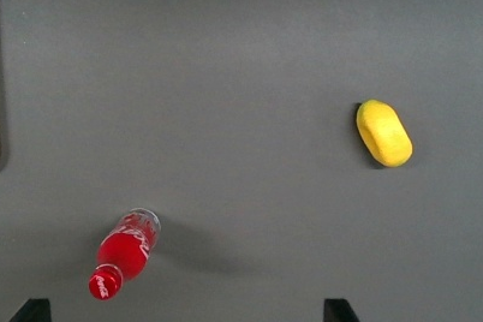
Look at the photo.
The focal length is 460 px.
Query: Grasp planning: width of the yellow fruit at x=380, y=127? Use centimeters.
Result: About 4.5cm, judging by the image.
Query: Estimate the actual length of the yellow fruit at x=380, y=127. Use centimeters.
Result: 8.4cm.
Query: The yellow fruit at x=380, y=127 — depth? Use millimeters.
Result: 537mm or so.
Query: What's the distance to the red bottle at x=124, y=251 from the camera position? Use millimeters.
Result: Somewhere near 475mm.
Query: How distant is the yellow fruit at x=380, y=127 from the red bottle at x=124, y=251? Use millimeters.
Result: Best guess: 320mm.
